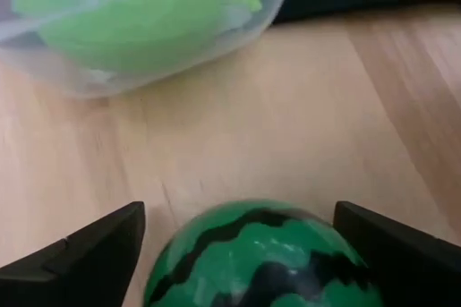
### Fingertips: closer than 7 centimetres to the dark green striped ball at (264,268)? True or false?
True.

